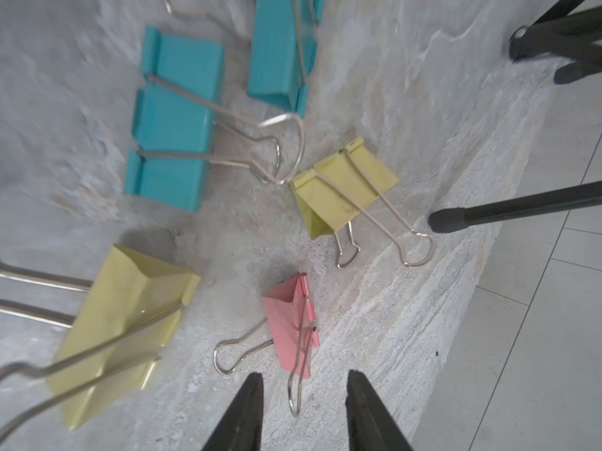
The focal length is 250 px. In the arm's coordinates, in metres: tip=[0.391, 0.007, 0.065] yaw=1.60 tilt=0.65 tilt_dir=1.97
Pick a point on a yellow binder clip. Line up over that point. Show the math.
Yellow binder clip: pixel (337, 188)
Spot straight below the gripper: (250, 319)
Error right in the picture ≈ 0.039 m
Error up in the picture ≈ 0.065 m
Picture right, in the arm's axes = (cos(yaw), sin(yaw)) = (cos(1.60), sin(1.60)) = (-0.029, 1.000)
Picture up, in the arm's axes = (-sin(yaw), cos(yaw)) = (-1.000, -0.029)
Move = error right · picture right + error up · picture up = 0.039 · (-0.029, 1.000) + 0.065 · (-1.000, -0.029) = (-0.066, 0.037) m
Target = tip + move = (0.391, 0.007) + (-0.066, 0.037) = (0.325, 0.044) m
Distance to move = √((-0.066)² + 0.037²) = 0.076 m
Lined up before the move (within 0.02 m)? 0.076 ≥ 0.02, so no
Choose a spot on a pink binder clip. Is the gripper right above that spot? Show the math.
Pink binder clip: pixel (287, 301)
Spot straight below the gripper: (250, 319)
Error right in the picture ≈ 0.011 m
Error up in the picture ≈ 0.015 m
Picture right, in the arm's axes = (cos(yaw), sin(yaw)) = (cos(1.60), sin(1.60)) = (-0.029, 1.000)
Picture up, in the arm's axes = (-sin(yaw), cos(yaw)) = (-1.000, -0.029)
Move = error right · picture right + error up · picture up = 0.011 · (-0.029, 1.000) + 0.015 · (-1.000, -0.029) = (-0.015, 0.011) m
Target = tip + move = (0.391, 0.007) + (-0.015, 0.011) = (0.376, 0.018) m
Distance to move = √((-0.015)² + 0.011²) = 0.019 m
Lined up (within 0.02 m)? 0.019 < 0.02, so yes
